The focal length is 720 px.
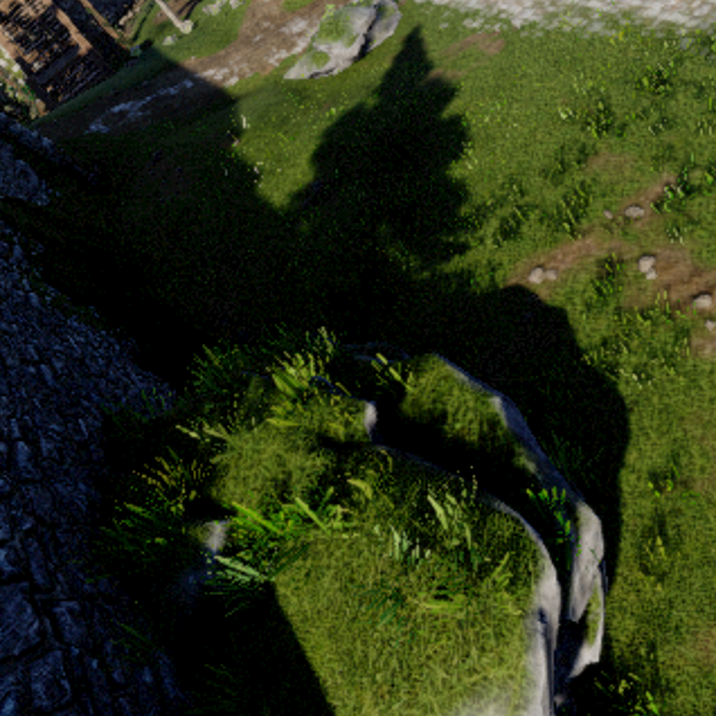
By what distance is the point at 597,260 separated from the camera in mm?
12398

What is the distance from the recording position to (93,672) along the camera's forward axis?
7122mm

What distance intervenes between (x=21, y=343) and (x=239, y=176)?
927 centimetres

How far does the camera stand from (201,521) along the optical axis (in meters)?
8.04

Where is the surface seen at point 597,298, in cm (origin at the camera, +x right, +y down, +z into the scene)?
(407, -102, 1191)

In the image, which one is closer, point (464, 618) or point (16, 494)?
point (464, 618)

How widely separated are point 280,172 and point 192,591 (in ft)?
43.4

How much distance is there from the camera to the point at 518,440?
26.1 feet

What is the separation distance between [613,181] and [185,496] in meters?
9.80

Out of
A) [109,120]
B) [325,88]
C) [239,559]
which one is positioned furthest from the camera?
[109,120]

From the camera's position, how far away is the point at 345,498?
24.6 feet

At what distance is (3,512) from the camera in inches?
311

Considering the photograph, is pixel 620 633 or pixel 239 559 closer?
pixel 239 559

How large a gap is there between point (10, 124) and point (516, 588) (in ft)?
70.8

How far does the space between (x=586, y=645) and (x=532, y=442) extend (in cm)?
222

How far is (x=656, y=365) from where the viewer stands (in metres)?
10.6

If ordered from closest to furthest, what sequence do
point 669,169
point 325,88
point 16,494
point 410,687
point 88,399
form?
point 410,687
point 16,494
point 88,399
point 669,169
point 325,88

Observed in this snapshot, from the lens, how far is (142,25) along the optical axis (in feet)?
119

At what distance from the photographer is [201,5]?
3415 cm

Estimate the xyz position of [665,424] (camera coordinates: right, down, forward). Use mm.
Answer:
(4346, 920, 9968)

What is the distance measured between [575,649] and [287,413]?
4.12 meters

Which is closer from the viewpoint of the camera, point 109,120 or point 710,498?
point 710,498

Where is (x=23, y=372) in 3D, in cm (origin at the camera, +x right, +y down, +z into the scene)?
(-497, 19, 1114)
